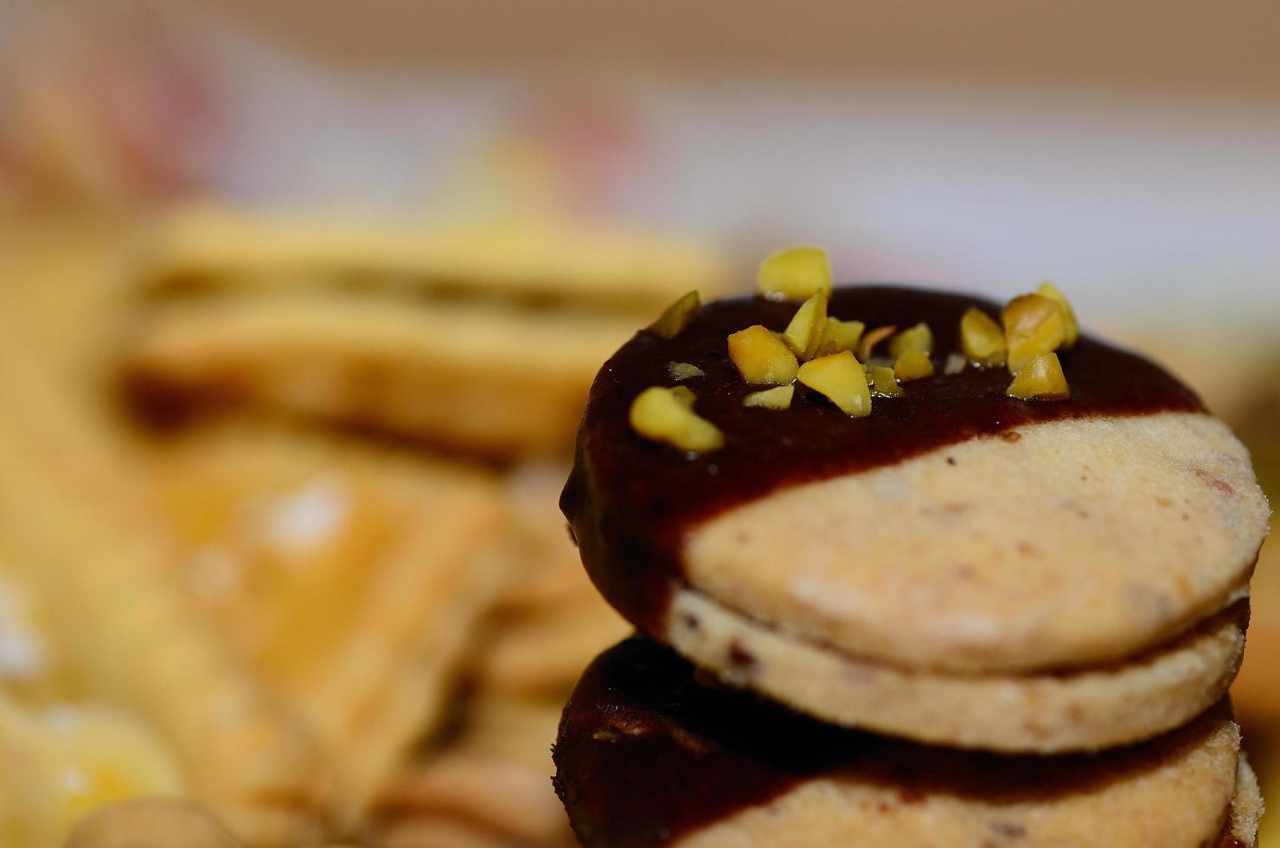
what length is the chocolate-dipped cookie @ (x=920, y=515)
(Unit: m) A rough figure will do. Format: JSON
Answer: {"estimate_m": 0.04}
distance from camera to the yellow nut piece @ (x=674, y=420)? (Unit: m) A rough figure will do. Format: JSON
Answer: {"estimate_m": 0.11}
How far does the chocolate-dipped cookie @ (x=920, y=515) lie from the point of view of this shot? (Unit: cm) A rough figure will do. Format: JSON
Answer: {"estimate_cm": 11}
